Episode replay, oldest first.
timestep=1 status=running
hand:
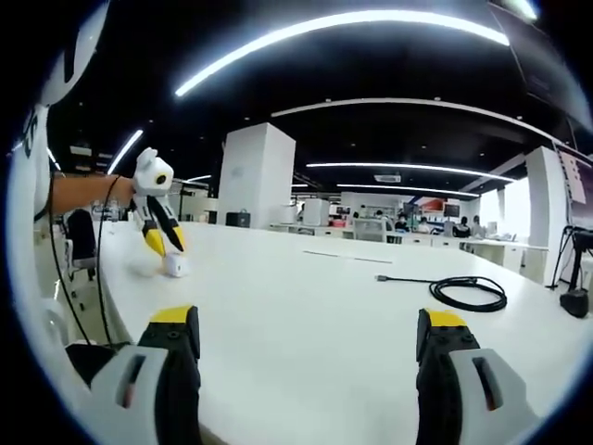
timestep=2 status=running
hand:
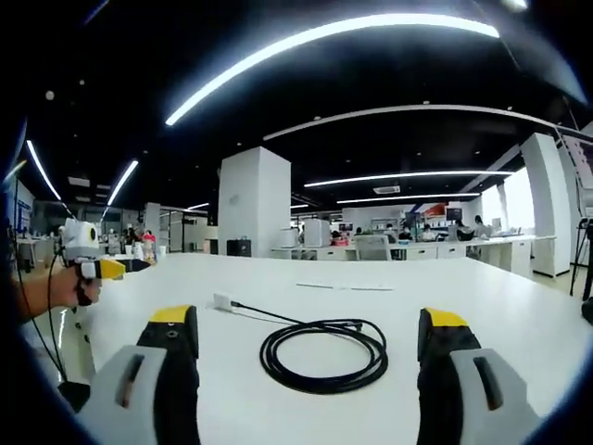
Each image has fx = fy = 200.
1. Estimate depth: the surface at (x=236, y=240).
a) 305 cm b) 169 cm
a)
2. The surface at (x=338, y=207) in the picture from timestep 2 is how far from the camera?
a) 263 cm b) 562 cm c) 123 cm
b)
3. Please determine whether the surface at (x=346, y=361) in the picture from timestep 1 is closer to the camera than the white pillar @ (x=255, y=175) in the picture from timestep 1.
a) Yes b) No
a)
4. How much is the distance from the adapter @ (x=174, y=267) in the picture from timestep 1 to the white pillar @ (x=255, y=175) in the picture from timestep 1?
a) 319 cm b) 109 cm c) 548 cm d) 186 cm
a)
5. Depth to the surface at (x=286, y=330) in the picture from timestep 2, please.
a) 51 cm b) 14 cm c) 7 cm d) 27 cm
d)
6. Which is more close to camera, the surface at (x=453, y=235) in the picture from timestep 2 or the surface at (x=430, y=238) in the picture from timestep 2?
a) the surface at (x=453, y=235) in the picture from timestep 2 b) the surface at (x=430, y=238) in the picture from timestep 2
a)
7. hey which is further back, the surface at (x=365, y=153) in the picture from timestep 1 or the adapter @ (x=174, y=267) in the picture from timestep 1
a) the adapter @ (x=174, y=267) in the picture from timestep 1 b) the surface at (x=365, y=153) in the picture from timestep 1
b)
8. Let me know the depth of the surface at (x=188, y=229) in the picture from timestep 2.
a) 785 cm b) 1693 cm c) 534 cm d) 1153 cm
c)
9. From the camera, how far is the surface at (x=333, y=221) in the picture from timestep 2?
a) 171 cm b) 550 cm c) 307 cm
b)
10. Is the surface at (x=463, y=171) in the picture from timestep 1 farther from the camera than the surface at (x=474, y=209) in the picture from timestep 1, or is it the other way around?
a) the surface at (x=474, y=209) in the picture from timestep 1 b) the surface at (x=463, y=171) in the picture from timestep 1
a)
